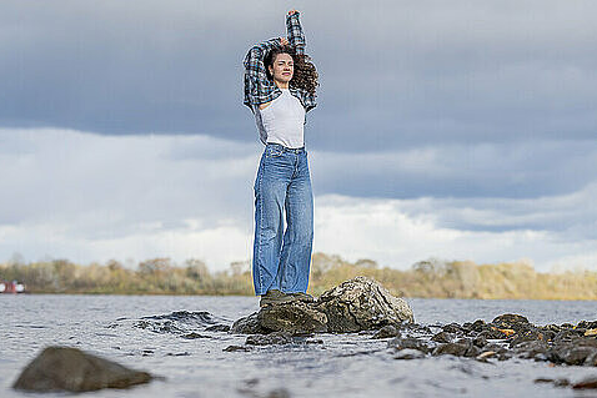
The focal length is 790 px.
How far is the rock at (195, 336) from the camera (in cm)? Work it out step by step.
Opposite edges: (180, 336), (210, 336)
True size ≈ 36.6 cm
Apparent size = 210 - 180 = 30 px
Depth = focal length · true size / apparent size = 790 · 36.6 / 30 = 963.8 cm
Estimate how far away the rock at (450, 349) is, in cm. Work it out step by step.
Opposite edges: (432, 351), (474, 350)
True size ≈ 37.1 cm
Apparent size = √((474 - 432)² + (351 - 350)²) = 42 px
Depth = focal length · true size / apparent size = 790 · 37.1 / 42 = 697.8 cm
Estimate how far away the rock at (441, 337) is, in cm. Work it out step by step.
Opposite edges: (431, 338), (453, 336)
True size ≈ 23.0 cm
Apparent size = √((453 - 431)² + (338 - 336)²) = 22 px
Depth = focal length · true size / apparent size = 790 · 23.0 / 22 = 825.9 cm
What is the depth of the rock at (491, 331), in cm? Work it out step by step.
Opposite edges: (476, 332), (510, 332)
True size ≈ 38.5 cm
Apparent size = 510 - 476 = 34 px
Depth = focal length · true size / apparent size = 790 · 38.5 / 34 = 894.6 cm
